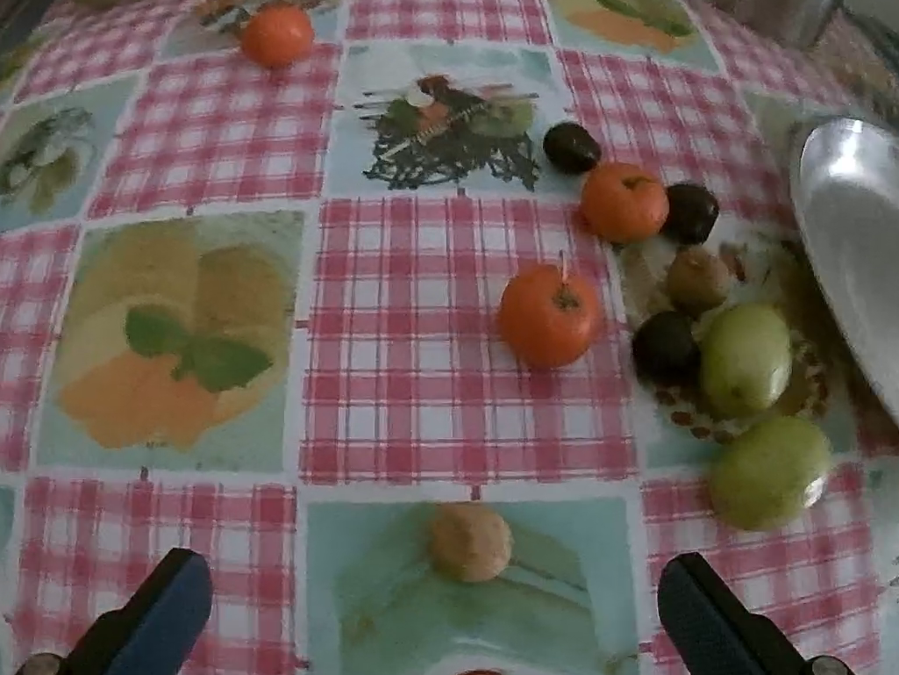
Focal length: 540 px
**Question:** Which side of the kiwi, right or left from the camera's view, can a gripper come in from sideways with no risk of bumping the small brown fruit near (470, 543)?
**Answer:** right

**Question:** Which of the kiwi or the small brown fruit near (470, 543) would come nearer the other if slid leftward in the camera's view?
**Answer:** the kiwi

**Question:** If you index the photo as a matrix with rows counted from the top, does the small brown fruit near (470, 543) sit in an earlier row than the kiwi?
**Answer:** no

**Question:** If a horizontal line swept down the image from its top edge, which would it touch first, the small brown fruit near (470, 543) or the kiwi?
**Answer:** the kiwi

